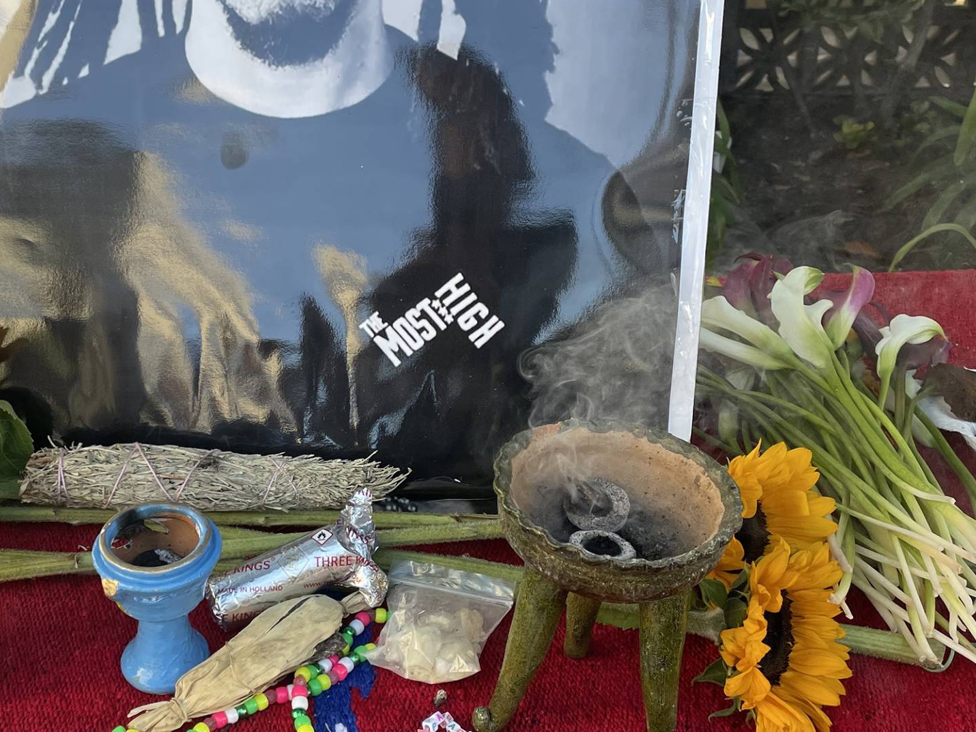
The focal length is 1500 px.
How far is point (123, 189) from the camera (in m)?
0.928
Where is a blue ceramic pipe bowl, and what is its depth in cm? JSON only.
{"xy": [158, 588], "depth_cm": 78.9}
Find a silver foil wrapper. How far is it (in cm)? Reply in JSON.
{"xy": [307, 567], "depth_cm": 87.5}
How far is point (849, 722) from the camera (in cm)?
82.0
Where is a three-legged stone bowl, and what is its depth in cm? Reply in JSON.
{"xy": [588, 578], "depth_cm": 71.3}
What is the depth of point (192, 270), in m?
0.937
